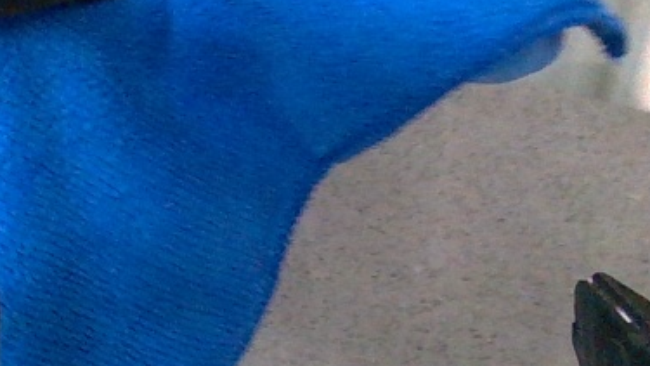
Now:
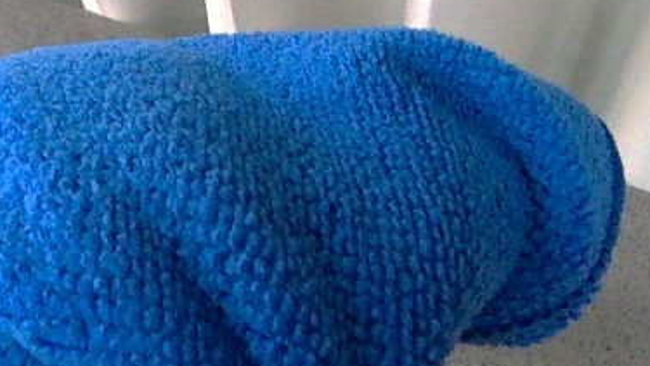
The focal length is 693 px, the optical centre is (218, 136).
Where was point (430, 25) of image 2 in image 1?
out of view
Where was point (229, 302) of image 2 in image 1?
moved
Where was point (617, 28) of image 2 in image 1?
out of view
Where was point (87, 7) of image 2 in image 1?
out of view
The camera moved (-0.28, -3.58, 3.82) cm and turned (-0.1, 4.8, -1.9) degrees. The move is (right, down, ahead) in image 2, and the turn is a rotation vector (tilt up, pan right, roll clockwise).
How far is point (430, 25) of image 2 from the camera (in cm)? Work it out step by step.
Same point in image 1: out of view, so can't triangulate
Estimated depth ~ 43.5 cm
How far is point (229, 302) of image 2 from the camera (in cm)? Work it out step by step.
Same point in image 1: it moved, so can't triangulate
Estimated depth ~ 6.5 cm
